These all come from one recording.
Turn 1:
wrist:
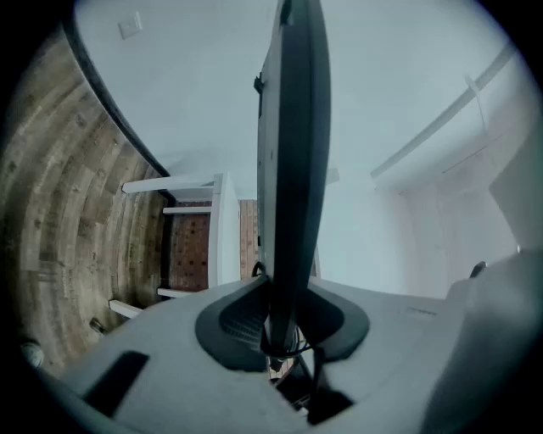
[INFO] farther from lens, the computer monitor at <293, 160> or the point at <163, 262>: the point at <163, 262>
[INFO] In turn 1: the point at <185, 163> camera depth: 91cm
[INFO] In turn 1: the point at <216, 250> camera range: 54cm
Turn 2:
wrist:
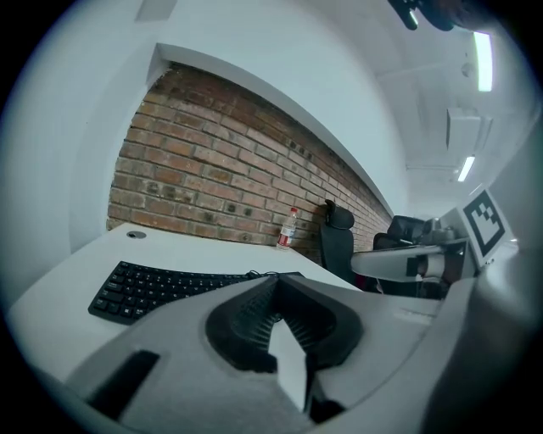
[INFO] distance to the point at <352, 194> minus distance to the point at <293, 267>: 64cm
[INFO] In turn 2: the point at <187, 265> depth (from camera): 31cm
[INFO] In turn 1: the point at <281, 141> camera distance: 5cm
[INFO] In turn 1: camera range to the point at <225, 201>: 63cm
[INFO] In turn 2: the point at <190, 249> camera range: 40cm
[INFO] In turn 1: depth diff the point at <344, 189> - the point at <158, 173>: 56cm
